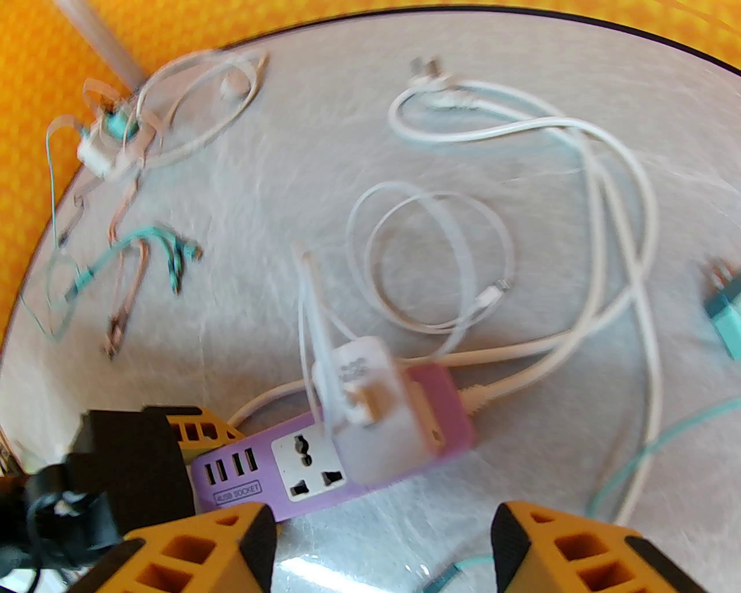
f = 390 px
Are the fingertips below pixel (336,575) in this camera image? no
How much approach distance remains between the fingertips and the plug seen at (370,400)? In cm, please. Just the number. 4.9
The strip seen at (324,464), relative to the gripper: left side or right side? left
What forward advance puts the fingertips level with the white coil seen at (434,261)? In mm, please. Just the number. 168
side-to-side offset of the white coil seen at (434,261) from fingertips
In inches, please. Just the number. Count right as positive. 1.4
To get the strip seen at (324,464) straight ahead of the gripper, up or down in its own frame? down
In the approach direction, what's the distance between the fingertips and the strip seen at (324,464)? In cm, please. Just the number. 6.8
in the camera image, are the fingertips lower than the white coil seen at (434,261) yes
